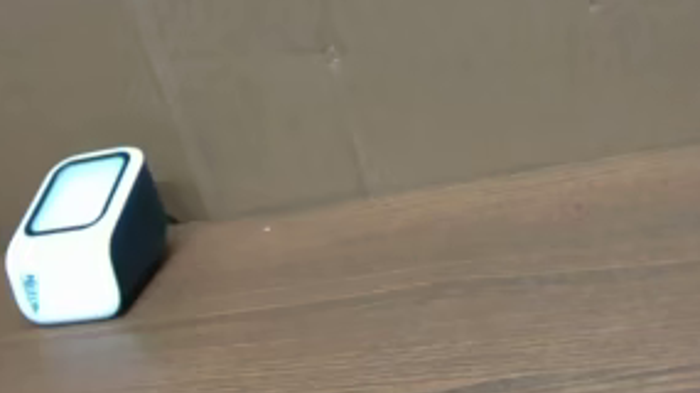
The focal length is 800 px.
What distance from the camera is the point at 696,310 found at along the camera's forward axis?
413mm

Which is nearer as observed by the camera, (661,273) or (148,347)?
(661,273)

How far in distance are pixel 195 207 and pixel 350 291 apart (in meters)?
0.24

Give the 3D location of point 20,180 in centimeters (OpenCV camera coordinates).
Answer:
(-30.6, -1.4, 74.0)

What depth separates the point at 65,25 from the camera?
26.02 inches

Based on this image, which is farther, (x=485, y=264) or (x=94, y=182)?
(x=94, y=182)

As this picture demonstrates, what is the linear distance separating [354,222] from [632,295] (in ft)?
0.79

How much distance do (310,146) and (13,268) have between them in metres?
0.25

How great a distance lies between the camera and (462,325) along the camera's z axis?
0.46 m

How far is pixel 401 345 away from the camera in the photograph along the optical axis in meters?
0.45

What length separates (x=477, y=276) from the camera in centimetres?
50.1

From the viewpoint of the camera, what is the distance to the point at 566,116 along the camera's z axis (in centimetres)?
60.4

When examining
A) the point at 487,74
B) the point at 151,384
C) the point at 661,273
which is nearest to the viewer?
the point at 661,273

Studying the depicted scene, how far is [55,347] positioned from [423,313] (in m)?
0.27

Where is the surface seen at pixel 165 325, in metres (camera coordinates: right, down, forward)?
(-0.127, 0.090, 0.548)

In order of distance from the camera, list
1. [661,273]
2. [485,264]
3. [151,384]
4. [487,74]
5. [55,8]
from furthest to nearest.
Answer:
[55,8]
[487,74]
[485,264]
[151,384]
[661,273]

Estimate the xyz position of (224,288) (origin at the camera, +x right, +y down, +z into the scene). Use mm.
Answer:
(-91, 67, 576)

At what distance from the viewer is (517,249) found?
52.1 centimetres

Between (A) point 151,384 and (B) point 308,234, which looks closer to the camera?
(A) point 151,384

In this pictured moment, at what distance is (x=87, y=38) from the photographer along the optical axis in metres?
0.66

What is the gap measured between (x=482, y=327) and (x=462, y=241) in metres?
0.11

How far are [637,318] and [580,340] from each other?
0.111ft

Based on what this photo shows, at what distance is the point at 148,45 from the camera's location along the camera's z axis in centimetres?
65.3
